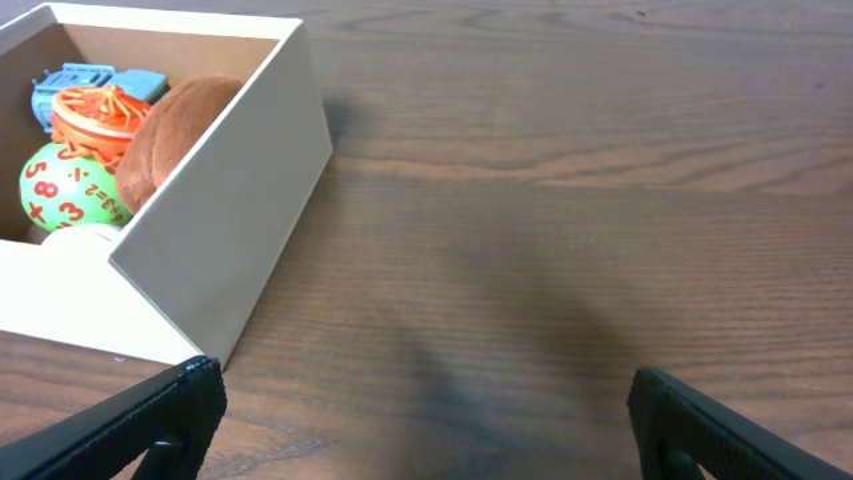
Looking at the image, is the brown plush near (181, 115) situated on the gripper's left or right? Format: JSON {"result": "left"}
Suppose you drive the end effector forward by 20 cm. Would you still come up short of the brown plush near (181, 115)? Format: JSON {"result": false}
